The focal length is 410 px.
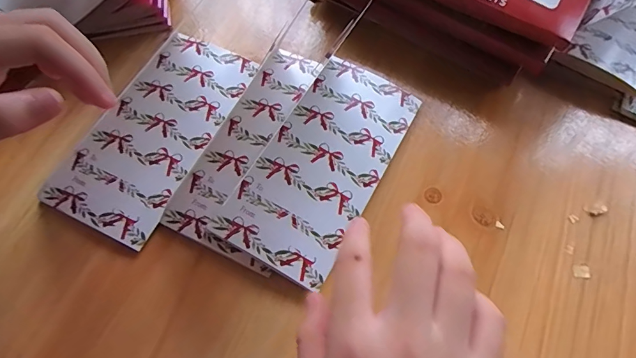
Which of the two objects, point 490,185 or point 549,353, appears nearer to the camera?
point 549,353

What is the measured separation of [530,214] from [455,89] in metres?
0.121

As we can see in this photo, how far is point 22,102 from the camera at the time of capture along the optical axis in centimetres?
16.9

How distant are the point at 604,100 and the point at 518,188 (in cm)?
11.7

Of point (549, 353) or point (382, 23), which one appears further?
point (382, 23)

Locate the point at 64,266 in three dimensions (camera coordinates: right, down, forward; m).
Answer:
(-0.167, 0.058, 0.269)

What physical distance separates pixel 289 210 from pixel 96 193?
0.445 ft

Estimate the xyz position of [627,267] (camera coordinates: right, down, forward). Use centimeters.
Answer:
(21.3, 6.1, 28.1)

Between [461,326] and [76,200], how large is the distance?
0.258m

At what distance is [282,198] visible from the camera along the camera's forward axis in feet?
0.921

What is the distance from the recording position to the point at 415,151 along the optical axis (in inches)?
12.28

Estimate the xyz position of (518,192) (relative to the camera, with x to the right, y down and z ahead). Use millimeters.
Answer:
(149, 10, 304)

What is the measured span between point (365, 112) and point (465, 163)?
0.282 feet

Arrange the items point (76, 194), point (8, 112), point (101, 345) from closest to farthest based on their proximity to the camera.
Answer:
point (8, 112)
point (101, 345)
point (76, 194)

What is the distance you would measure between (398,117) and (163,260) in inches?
7.83

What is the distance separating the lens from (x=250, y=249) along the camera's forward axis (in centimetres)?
26.5

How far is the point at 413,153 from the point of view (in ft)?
1.021

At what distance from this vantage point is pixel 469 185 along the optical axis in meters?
0.305

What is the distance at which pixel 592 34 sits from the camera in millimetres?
338

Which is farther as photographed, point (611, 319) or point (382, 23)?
point (382, 23)

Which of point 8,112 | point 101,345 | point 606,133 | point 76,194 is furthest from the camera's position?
point 606,133

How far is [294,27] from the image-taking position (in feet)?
1.182

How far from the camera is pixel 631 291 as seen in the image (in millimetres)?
274
